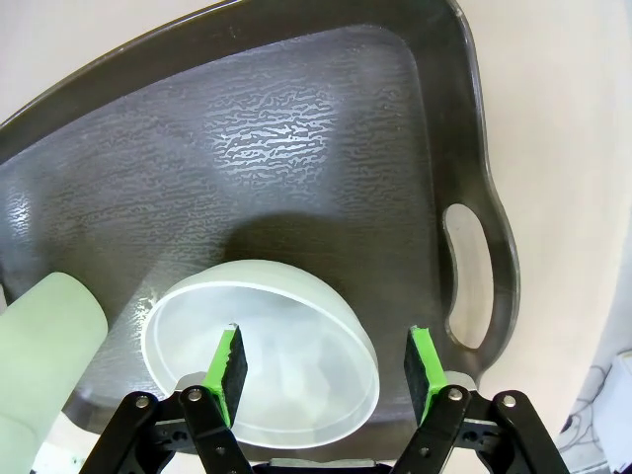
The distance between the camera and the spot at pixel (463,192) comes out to 14.3 cm.
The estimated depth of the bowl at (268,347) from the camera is 20.6 cm.
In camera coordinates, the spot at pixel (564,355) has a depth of 20.4 cm.
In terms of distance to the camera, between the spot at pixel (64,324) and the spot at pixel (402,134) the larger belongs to the spot at pixel (64,324).
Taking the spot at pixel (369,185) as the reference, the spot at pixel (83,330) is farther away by 3.6 cm.
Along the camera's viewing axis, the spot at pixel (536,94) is 13.4 cm out.
